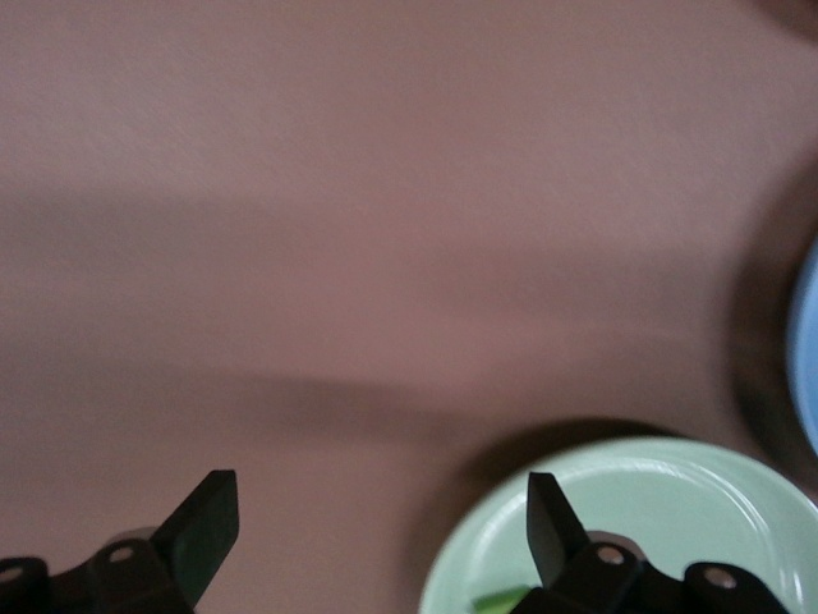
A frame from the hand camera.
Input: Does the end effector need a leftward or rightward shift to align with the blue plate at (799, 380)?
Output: right
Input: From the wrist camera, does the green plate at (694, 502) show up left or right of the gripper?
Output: right
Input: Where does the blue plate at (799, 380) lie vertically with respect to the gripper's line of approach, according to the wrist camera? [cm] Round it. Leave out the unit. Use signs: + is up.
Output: 3
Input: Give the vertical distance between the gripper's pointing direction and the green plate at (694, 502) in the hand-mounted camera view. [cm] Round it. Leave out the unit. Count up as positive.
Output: -4
